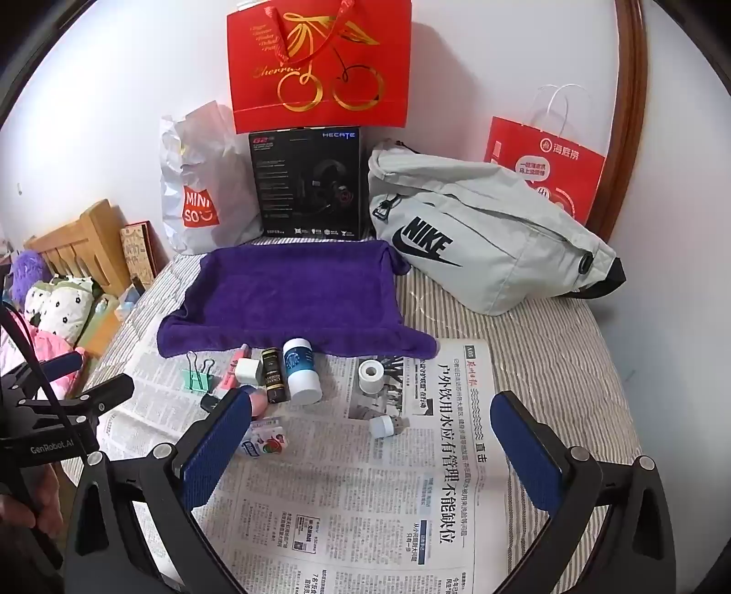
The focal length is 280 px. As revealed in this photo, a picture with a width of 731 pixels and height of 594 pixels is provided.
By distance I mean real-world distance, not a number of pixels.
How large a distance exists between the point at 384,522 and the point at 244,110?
24.69 inches

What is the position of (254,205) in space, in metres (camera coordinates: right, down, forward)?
(-0.243, -0.220, 0.518)

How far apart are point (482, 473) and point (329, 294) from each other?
329 mm

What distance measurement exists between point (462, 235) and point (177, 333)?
43.4 centimetres

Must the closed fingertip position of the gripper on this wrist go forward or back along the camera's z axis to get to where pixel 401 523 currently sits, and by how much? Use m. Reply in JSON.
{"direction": "forward", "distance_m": 0.083}

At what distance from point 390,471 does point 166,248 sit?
3.015ft

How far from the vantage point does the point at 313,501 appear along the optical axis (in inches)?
8.87

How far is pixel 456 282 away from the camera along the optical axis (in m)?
0.412

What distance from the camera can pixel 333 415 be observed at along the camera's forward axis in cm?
30.1

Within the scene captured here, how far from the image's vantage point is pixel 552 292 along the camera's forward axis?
0.356 m

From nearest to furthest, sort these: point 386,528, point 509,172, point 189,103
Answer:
point 386,528 < point 509,172 < point 189,103

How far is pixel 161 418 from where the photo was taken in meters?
0.271

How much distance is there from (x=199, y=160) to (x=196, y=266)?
228 millimetres

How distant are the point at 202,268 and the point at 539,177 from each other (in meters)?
0.631

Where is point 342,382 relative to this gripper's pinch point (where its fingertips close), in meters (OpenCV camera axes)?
(-0.036, 0.049, 0.203)

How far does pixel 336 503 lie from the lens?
225 millimetres

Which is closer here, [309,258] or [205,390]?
[205,390]

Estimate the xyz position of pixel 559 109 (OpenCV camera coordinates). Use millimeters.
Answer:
(389, -417, 369)

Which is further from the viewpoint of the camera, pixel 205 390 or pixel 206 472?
pixel 205 390

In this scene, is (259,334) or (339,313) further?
(339,313)

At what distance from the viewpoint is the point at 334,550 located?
19.1 centimetres

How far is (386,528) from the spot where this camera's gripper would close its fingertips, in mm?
188

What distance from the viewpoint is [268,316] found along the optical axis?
400mm

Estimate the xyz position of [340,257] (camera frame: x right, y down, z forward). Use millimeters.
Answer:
(-55, -96, 488)

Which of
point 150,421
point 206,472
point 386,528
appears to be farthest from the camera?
point 150,421

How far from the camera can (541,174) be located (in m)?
0.392

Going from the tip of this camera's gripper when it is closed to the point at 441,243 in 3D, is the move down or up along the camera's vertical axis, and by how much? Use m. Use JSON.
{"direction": "up", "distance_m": 0.138}
